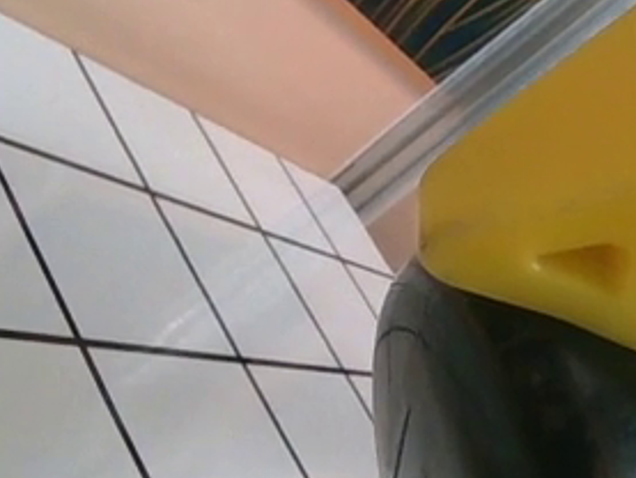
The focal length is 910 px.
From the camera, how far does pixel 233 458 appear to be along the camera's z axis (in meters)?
0.36

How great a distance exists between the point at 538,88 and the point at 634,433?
3.1 cm

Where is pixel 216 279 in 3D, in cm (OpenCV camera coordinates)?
(-4.8, 2.0, 45.8)

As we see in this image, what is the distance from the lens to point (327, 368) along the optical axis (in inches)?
19.30

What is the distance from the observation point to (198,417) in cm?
36.1

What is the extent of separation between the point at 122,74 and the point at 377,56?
0.21m

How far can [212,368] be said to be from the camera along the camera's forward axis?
39.6 centimetres

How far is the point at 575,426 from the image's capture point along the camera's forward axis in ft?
0.21

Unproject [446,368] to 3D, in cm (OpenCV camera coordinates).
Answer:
(1.0, 1.1, 7.3)

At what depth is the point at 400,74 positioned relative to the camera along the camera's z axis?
73.7cm

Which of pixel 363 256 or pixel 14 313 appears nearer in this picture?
pixel 14 313

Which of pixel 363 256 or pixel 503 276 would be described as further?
pixel 363 256

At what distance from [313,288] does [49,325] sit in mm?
243

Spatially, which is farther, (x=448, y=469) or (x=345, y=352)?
(x=345, y=352)

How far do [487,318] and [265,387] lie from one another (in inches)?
14.10

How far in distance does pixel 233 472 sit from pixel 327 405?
11.1cm

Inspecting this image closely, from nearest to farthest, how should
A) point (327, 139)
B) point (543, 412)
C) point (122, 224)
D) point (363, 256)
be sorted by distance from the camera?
point (543, 412) < point (122, 224) < point (363, 256) < point (327, 139)

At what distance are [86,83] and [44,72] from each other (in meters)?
0.03

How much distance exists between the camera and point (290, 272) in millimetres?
541

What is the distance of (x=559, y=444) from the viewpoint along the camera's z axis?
0.06 metres

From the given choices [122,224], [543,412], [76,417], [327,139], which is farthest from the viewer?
[327,139]

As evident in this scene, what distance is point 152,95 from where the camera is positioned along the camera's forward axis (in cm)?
55.4

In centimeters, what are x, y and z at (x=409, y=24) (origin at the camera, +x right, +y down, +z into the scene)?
(7.0, -16.1, 68.7)
